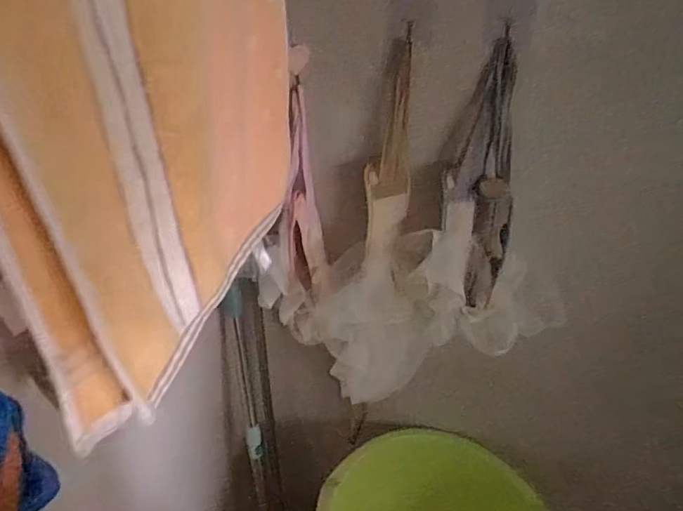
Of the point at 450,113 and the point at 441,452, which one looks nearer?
the point at 450,113

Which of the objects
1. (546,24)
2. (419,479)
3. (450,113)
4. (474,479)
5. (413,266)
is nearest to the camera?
(546,24)

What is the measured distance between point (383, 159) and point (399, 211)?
0.095 metres

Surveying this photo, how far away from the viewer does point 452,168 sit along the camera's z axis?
0.674 metres

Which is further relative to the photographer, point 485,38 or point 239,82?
point 485,38

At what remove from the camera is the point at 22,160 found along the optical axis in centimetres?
20.2

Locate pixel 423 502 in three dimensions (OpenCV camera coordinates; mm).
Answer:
(171, 517, 1052)

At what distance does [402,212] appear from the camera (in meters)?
0.741

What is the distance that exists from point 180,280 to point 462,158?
43.2 cm

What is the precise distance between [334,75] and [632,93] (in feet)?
1.343

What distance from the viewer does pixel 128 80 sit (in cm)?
26.8

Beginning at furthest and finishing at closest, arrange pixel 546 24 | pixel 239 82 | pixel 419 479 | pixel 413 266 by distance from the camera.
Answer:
pixel 419 479, pixel 413 266, pixel 546 24, pixel 239 82

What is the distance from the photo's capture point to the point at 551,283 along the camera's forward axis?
0.646m

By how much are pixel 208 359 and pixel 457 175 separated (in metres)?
0.533

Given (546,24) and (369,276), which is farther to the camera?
(369,276)

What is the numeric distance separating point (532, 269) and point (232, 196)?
16.59 inches

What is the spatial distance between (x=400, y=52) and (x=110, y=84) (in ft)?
1.543

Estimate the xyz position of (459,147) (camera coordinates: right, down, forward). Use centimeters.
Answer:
(15.6, -14.3, 66.3)

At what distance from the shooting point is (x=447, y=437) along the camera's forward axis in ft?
3.262

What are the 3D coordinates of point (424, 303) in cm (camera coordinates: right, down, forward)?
(12.5, 7.3, 76.2)

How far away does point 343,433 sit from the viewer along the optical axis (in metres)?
1.058

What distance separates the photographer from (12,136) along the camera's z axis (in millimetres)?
195

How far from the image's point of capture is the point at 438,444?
3.358ft
